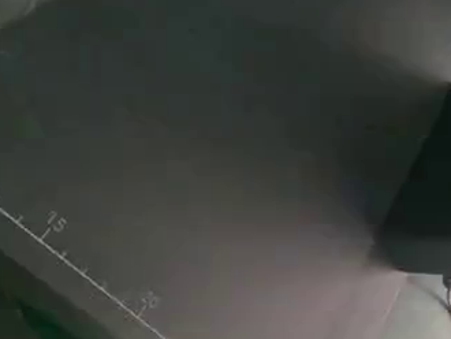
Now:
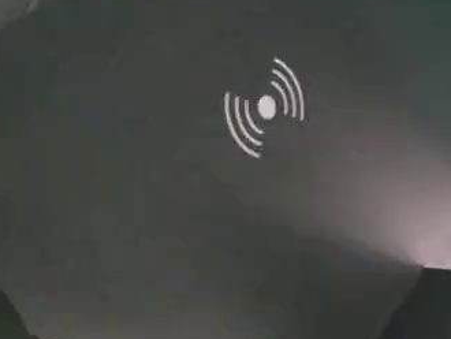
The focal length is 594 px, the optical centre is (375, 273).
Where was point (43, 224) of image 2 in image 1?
[107, 28]
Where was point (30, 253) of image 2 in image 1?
[102, 57]
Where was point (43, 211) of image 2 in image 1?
[104, 14]
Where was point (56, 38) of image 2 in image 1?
out of view
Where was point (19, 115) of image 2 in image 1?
out of view
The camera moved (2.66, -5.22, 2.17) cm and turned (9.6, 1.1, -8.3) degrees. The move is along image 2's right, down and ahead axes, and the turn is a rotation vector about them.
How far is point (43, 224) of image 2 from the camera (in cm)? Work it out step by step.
Same point in image 1: (107, 28)
Lens distortion: small
With the camera's turn undone = (107, 28) rotated by (-9.6, -1.1, 8.3) degrees = (138, 102)
Parallax in y = 102 - 224 = -122 px
Pixels from centre = 102 - 273 = -171 px
Depth = (focal length * move down - pixels from centre * move ahead) / parallax = (594 * (-5.22) - (-171) * 2.17) / (-122) = (-3100.68 - (-371.07)) / (-122) = -2729.61 / (-122) = 22.4 cm
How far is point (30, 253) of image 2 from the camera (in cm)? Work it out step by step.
Same point in image 1: (102, 57)
Lens distortion: small
With the camera's turn undone = (102, 57) rotated by (-9.6, -1.1, 8.3) degrees = (128, 127)
Parallax in y = 127 - 253 = -126 px
Pixels from centre = 127 - 273 = -146 px
Depth = (focal length * move down - pixels from centre * move ahead) / parallax = (594 * (-5.22) - (-146) * 2.17) / (-126) = (-3100.68 - (-316.82)) / (-126) = -2783.86 / (-126) = 22.1 cm
